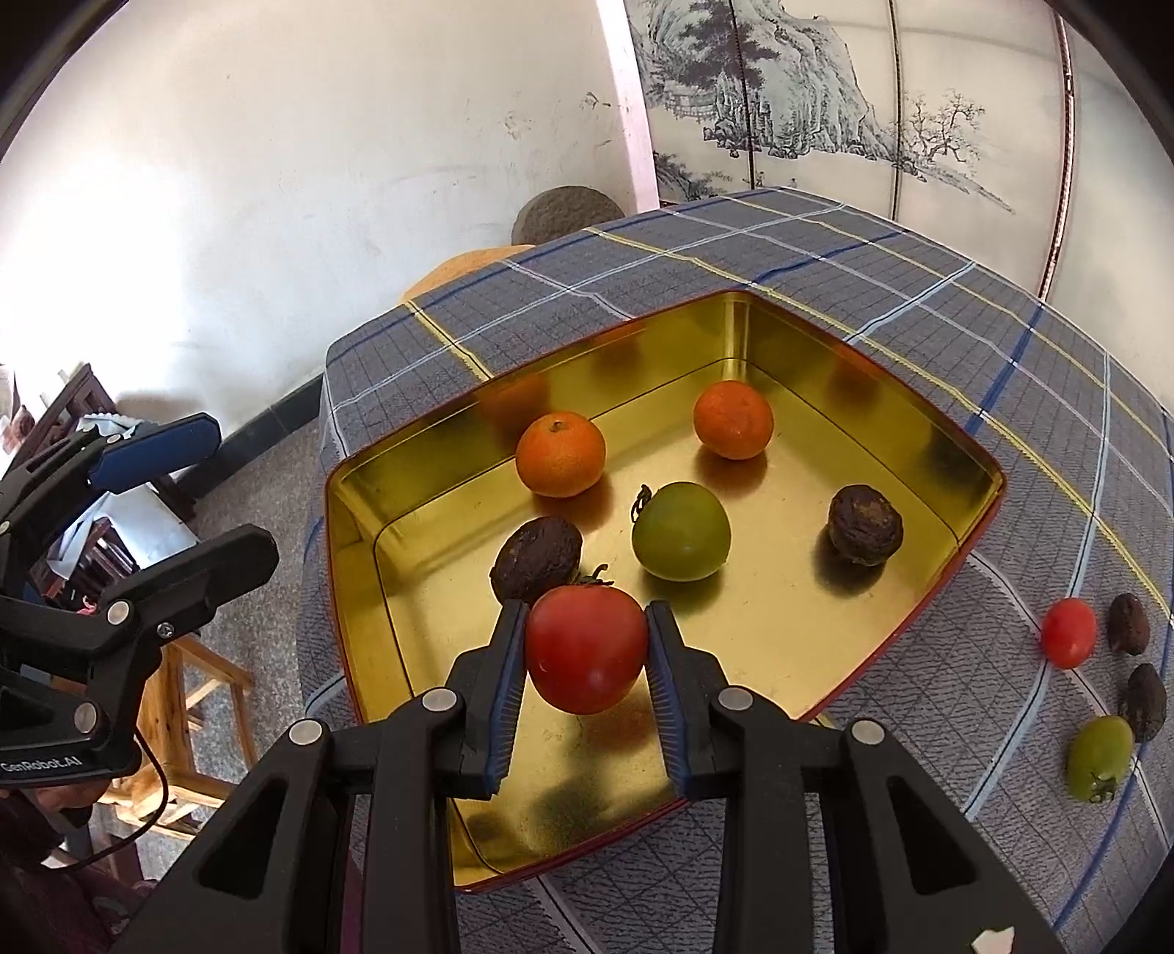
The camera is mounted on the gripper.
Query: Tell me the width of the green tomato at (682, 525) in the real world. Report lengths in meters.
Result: 0.036 m
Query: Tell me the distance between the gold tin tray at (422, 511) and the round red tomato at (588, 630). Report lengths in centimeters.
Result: 14.8 cm
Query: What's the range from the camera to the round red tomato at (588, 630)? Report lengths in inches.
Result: 4.0 in
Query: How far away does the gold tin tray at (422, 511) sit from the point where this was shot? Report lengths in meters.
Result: 0.221 m
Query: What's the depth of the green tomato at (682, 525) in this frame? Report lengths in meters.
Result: 0.154 m
